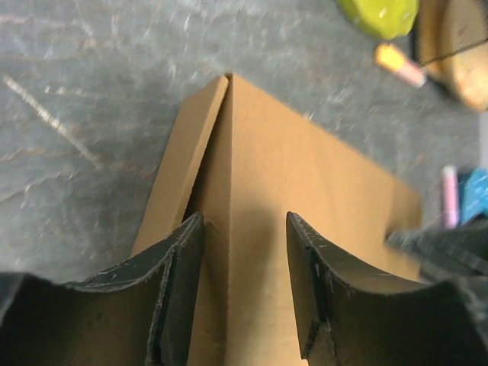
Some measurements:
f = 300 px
how much to nudge the hand left or right for the box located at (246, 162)
In centimetres, please. 0.1 cm to the right.
The box is how far from the camera? In centimetres, please. 15.6 cm.
